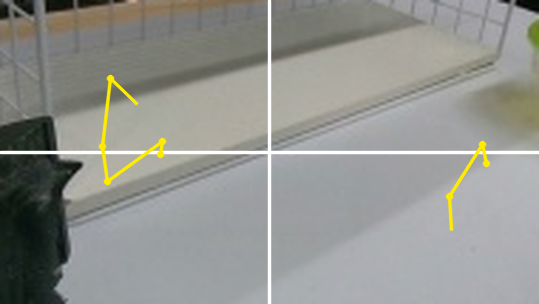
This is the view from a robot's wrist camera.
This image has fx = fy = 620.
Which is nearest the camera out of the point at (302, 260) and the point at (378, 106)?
point at (302, 260)
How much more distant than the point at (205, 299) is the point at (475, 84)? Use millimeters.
227
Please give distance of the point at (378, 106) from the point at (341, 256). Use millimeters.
163
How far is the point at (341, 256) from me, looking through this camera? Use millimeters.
294
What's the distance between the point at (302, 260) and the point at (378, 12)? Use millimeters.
350
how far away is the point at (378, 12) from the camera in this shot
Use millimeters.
576
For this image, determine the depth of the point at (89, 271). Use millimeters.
274
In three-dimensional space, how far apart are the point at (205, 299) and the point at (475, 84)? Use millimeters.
322
